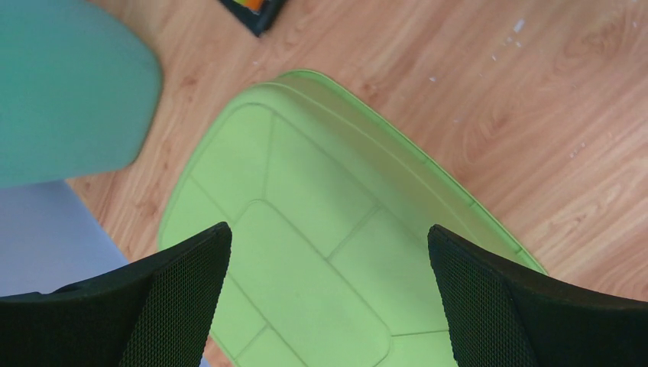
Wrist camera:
The camera depth at the point at column 384, row 261 is 23.3cm.
The camera sees the point at column 363, row 89 at a depth of 30.1cm.
From the point at column 363, row 89 to the point at column 483, row 169 it is 12.5cm.
